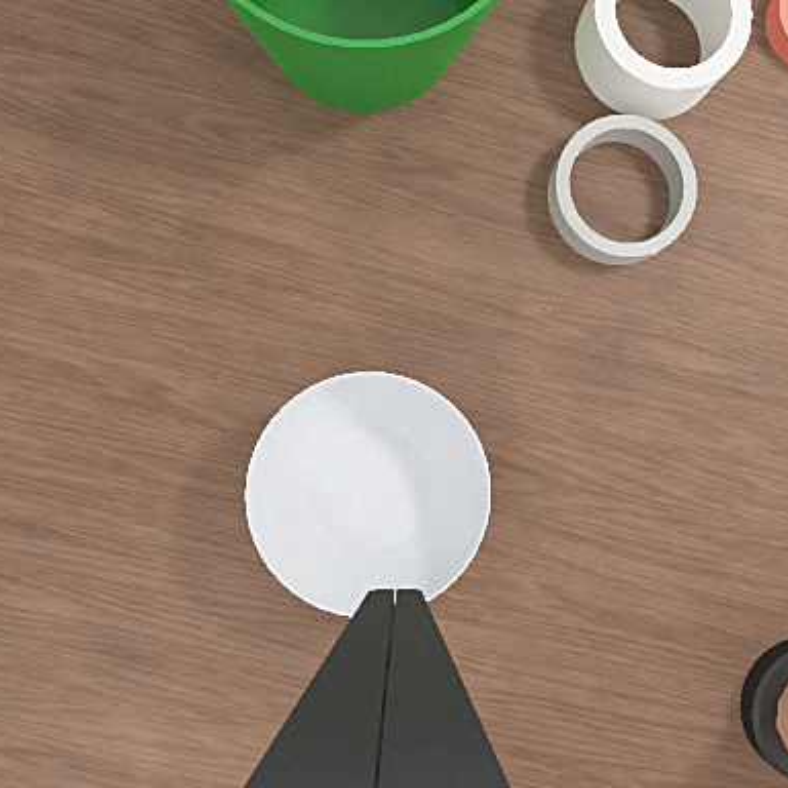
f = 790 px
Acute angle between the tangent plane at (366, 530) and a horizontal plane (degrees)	0
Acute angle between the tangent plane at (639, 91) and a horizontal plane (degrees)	89
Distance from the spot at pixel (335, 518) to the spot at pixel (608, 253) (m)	0.24
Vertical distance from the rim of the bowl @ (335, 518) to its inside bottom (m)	0.05
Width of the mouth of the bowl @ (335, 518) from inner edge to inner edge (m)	0.14
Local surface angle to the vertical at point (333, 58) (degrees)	10
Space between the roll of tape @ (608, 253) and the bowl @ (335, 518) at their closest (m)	0.14
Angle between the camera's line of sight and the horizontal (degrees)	86
